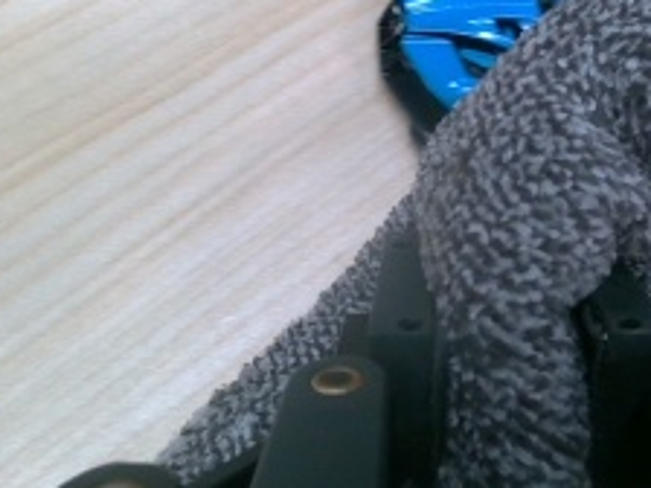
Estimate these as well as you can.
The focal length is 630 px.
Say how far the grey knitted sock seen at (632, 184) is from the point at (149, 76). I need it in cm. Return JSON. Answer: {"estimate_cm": 11.0}
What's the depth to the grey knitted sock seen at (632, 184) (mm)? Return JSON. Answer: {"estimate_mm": 70}
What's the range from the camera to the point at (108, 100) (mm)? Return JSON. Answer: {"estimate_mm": 144}
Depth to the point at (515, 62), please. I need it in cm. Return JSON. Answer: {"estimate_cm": 8.0}
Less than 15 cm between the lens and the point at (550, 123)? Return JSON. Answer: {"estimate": true}
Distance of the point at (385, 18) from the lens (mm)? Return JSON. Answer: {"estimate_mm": 139}
